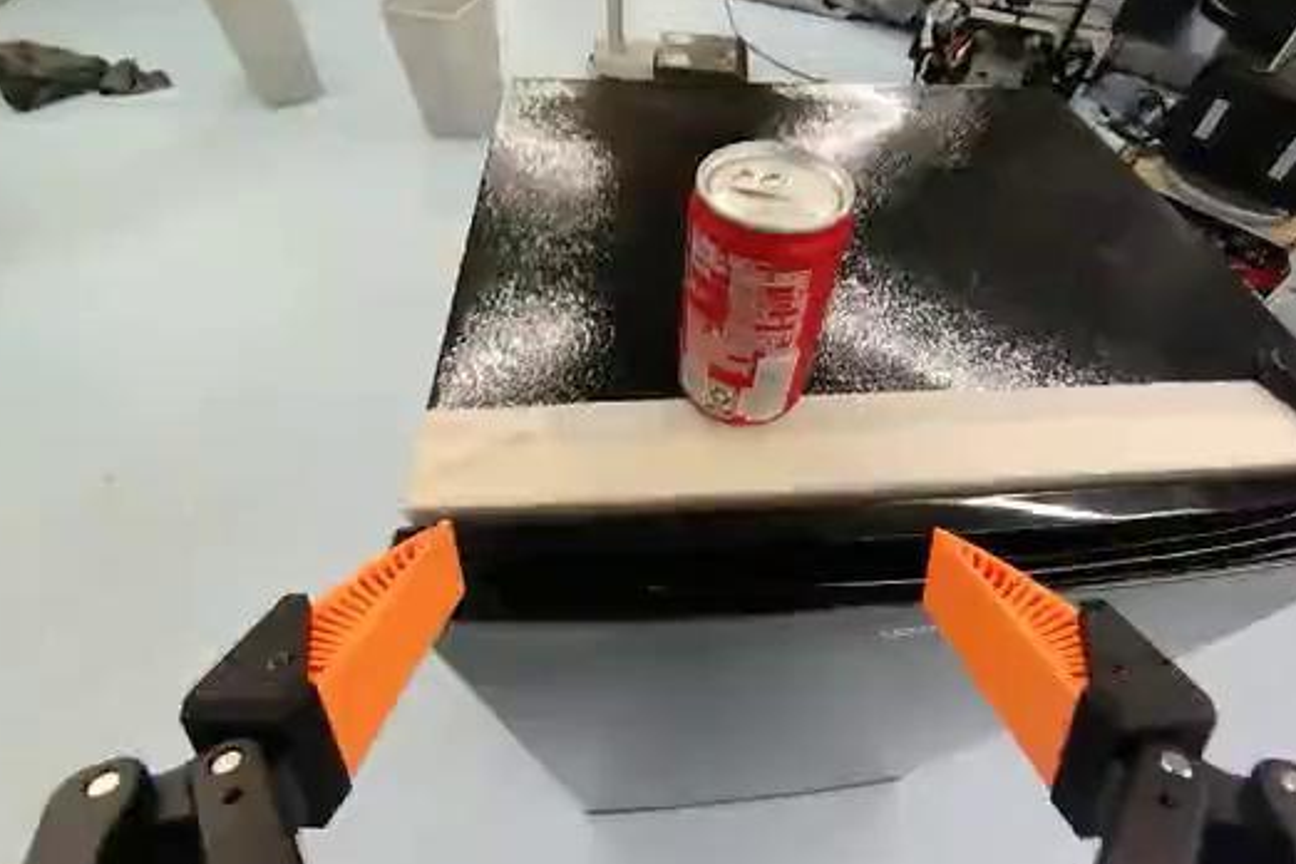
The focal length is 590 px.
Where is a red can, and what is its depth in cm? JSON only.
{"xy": [763, 284], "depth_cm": 20.8}
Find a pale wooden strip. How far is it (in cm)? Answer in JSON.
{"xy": [924, 445], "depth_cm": 26.8}
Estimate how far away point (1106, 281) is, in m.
0.35
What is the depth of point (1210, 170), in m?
1.25
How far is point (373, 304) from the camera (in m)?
1.46
